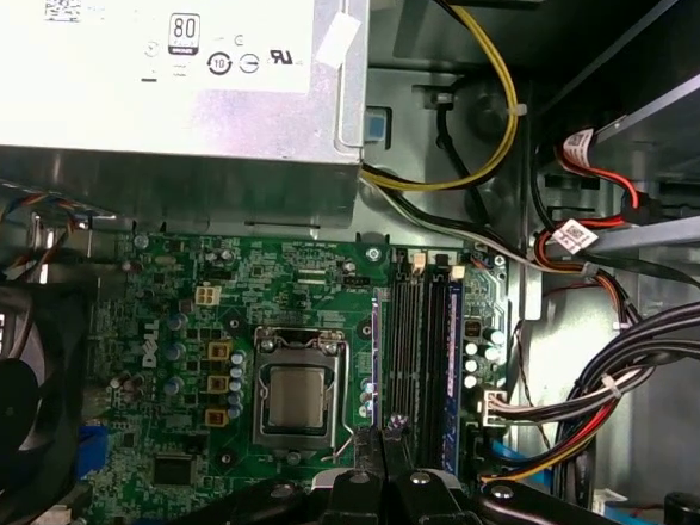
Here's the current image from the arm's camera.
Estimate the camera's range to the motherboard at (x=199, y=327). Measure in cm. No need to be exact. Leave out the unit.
27
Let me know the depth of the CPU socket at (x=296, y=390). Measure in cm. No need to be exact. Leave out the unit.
26
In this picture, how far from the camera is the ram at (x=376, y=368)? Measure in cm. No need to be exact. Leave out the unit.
26
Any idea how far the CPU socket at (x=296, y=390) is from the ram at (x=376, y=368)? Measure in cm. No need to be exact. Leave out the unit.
5
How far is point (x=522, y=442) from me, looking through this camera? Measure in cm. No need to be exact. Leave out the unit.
27
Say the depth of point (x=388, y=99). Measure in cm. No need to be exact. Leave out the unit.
29
